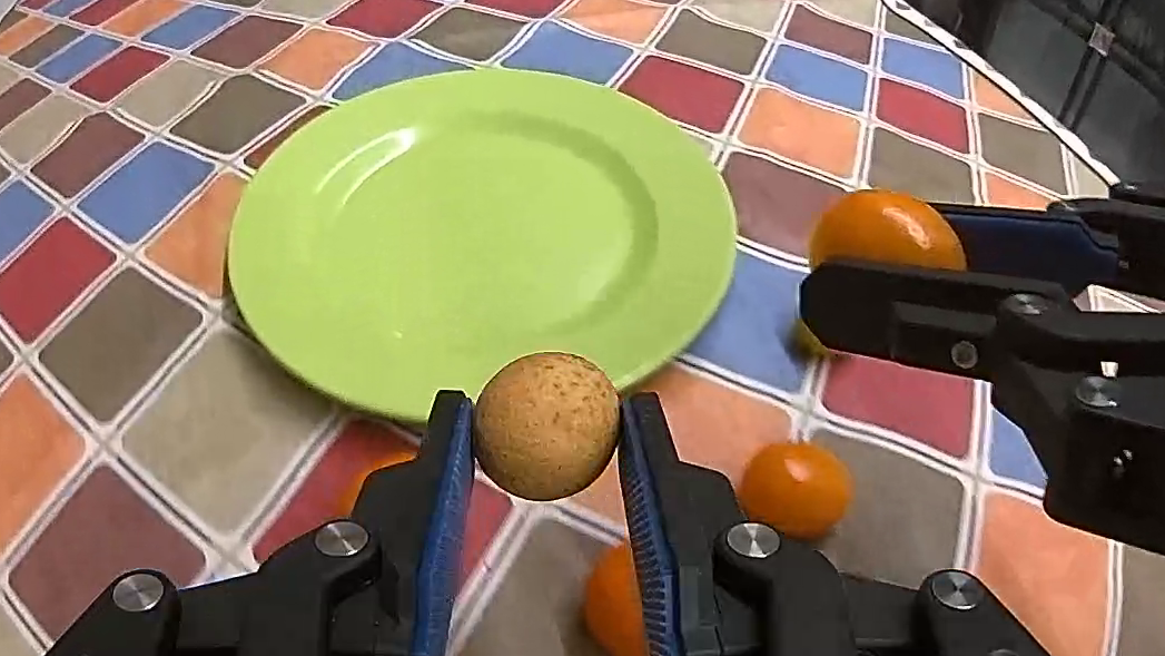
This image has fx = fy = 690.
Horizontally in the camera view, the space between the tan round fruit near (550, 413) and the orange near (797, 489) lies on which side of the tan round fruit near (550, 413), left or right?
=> right
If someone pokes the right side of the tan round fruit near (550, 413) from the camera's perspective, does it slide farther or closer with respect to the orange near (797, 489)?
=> farther
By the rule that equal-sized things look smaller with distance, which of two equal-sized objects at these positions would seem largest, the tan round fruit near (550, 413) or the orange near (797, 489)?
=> the tan round fruit
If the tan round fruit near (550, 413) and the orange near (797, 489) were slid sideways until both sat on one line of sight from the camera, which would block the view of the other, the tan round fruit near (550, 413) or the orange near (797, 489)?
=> the tan round fruit
